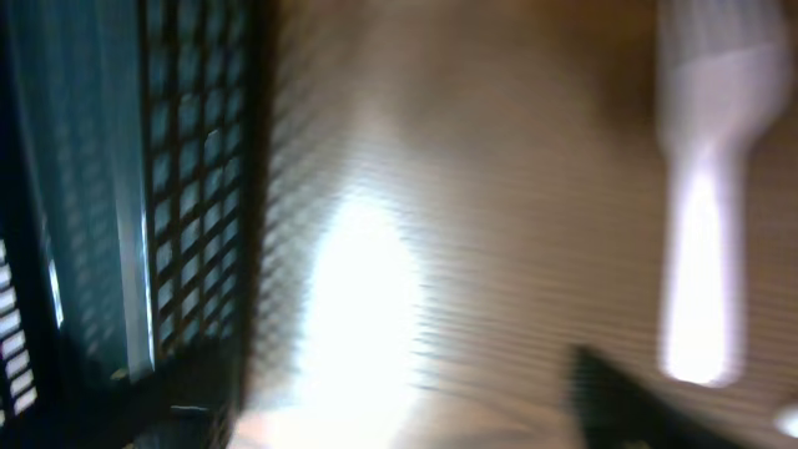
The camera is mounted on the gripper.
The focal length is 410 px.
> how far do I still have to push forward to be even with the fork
78 millimeters
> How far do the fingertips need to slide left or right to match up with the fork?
right by 115 millimeters
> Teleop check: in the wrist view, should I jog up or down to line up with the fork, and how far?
up by 58 millimeters
